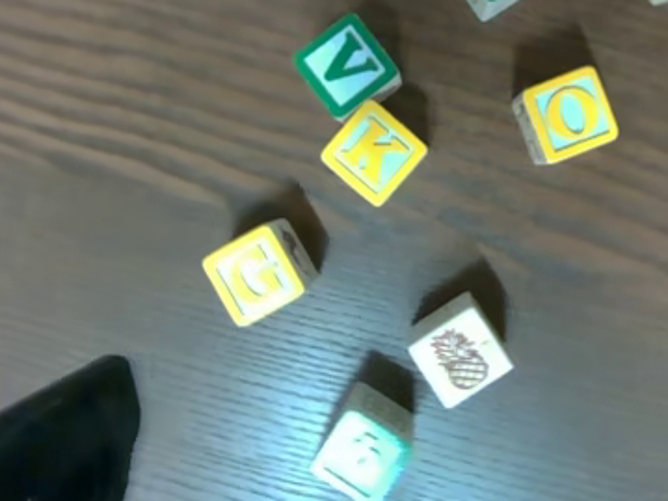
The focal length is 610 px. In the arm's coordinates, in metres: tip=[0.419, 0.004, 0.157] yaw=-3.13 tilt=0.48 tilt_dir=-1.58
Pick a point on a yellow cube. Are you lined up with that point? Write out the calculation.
Yellow cube: pixel (374, 151)
Going straight down, the gripper lands at: (416, 264)
Gap right in the image ≈ -0.016 m
Gap up in the image ≈ 0.045 m
Image right, in the arm's axes = (cos(yaw), sin(yaw)) = (cos(-3.13), sin(-3.13)) = (-1.000, -0.012)
Image up, in the arm's axes = (-sin(yaw), cos(yaw)) = (0.012, -1.000)
Move = gap right * image right + gap up * image up = -0.016 * (-1.000, -0.012) + 0.045 * (0.012, -1.000) = (0.017, -0.045) m
New position = tip + move = (0.419, 0.004) + (0.017, -0.045) = (0.436, -0.041) m
Distance to move = sqrt(0.017^2 + (-0.045)^2) = 0.048 m
Lined up (within 0.02 m)? 0.048 >= 0.02, so no
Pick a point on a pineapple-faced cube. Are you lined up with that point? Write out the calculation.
Pineapple-faced cube: pixel (458, 352)
Going straight down, the gripper lands at: (416, 264)
Gap right in the image ≈ 0.016 m
Gap up in the image ≈ -0.030 m
Image right, in the arm's axes = (cos(yaw), sin(yaw)) = (cos(-3.13), sin(-3.13)) = (-1.000, -0.012)
Image up, in the arm's axes = (-sin(yaw), cos(yaw)) = (0.012, -1.000)
Move = gap right * image right + gap up * image up = 0.016 * (-1.000, -0.012) + (-0.030) * (0.012, -1.000) = (-0.016, 0.030) m
New position = tip + move = (0.419, 0.004) + (-0.016, 0.030) = (0.403, 0.034) m
Distance to move = sqrt((-0.016)^2 + 0.030^2) = 0.034 m
Lined up (within 0.02 m)? 0.034 >= 0.02, so no
